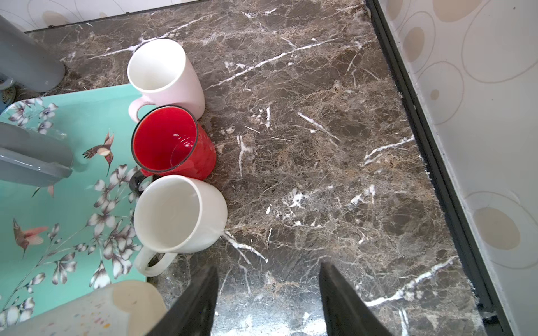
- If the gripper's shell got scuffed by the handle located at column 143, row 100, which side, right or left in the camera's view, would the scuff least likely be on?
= right
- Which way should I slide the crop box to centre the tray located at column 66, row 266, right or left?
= left
